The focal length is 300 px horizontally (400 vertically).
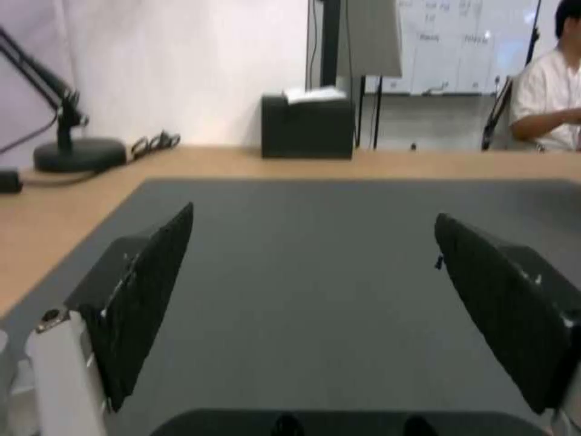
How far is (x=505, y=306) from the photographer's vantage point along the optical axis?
0.084 meters

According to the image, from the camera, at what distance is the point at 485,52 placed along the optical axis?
8.817ft

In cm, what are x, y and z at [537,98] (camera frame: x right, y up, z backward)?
(145.4, 53.1, -170.8)

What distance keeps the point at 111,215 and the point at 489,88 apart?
3345 mm

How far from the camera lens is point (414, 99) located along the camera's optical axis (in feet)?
9.539

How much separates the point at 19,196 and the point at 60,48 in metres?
0.347

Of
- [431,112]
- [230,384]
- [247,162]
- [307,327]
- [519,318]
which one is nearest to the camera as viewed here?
[519,318]

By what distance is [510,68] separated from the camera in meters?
2.739

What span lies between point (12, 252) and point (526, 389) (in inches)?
15.81

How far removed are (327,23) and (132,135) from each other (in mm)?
568

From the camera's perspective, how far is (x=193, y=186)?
1.540 ft

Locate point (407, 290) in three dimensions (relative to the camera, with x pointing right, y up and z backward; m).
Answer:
(0.106, -0.049, -0.265)

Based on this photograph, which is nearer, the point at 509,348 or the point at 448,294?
the point at 509,348

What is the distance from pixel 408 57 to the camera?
2632 millimetres

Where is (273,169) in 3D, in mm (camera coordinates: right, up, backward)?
(-34, 72, -578)

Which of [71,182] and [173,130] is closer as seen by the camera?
[71,182]

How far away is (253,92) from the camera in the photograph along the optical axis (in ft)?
2.396

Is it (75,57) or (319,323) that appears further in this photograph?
(75,57)

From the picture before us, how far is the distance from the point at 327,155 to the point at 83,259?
489 millimetres

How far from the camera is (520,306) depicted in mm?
79

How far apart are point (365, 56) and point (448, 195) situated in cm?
146.7

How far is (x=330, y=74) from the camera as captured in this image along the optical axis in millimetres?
859

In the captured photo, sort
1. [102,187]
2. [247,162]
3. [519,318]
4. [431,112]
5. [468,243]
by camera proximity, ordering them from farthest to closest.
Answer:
[431,112] → [247,162] → [102,187] → [468,243] → [519,318]
